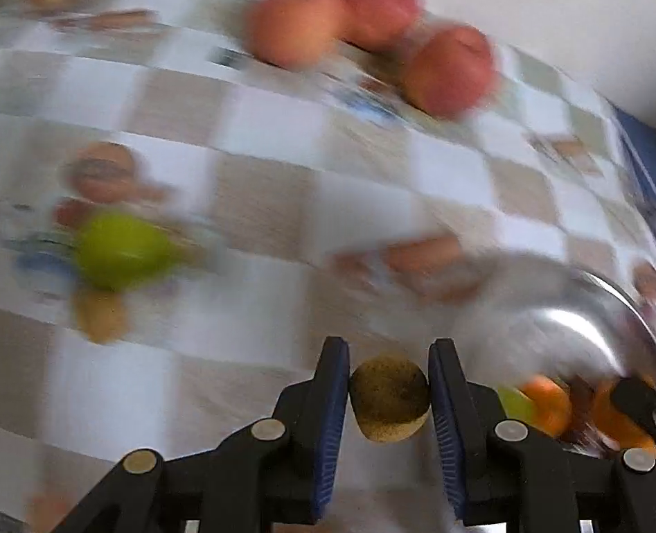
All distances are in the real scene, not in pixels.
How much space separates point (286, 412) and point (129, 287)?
0.14m

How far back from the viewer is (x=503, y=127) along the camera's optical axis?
346 mm

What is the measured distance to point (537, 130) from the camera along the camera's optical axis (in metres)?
0.36

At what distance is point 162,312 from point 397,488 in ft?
0.50

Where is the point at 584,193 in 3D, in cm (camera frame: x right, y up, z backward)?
(23.5, 6.5, -33.6)

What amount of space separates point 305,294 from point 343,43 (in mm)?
232

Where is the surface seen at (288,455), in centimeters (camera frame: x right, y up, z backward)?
(-0.9, -3.8, -8.0)

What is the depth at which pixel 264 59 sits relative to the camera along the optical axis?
0.28m

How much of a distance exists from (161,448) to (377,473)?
111 millimetres

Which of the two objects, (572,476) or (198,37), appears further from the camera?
(198,37)

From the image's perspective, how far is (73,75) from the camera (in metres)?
0.24

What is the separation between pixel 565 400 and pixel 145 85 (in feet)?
1.10

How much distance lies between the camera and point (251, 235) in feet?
0.78

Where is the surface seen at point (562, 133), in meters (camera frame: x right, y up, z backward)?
(0.239, 0.136, -0.374)

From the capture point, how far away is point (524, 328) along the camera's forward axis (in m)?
0.26

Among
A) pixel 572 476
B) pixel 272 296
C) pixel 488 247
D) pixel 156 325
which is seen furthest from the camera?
pixel 488 247

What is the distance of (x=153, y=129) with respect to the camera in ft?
0.80

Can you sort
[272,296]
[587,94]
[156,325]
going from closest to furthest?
[156,325] < [272,296] < [587,94]

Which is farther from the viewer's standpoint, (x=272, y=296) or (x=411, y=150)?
(x=411, y=150)

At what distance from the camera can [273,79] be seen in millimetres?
287

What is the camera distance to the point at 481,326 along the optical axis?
23.0 centimetres

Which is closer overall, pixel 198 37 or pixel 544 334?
pixel 544 334

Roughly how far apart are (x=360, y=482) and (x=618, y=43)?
0.54m
